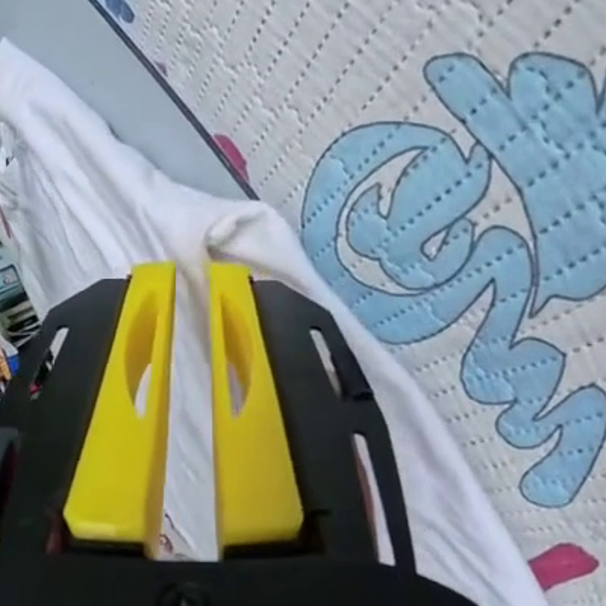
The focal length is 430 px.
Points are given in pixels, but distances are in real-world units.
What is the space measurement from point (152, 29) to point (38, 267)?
1.500 ft

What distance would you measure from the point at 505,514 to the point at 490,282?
5.02 inches

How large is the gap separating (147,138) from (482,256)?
0.202 m

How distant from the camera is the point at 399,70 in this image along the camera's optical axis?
140mm

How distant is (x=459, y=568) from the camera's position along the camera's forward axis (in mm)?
219

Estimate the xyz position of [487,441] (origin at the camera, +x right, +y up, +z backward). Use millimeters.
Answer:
(89, -64, -193)

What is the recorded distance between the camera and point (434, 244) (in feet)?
0.543

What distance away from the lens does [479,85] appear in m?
0.126

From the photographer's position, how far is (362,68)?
148 mm

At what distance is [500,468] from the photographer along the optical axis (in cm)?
19.3

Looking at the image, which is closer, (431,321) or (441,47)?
(441,47)

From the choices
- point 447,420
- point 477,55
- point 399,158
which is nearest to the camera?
point 477,55

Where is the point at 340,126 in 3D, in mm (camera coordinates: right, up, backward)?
(17, 71, -167)

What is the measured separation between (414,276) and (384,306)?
0.024 metres

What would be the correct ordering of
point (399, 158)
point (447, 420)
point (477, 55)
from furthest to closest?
point (447, 420) → point (399, 158) → point (477, 55)

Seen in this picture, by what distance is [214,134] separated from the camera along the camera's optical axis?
212 mm

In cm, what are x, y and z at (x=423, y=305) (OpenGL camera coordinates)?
(5.2, -0.1, -18.4)

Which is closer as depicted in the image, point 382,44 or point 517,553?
point 382,44

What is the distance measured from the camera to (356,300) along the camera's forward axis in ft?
0.680

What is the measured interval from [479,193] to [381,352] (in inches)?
3.37

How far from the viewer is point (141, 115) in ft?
0.766

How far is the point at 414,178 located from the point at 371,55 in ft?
0.157

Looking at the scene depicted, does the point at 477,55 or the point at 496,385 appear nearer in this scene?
the point at 477,55
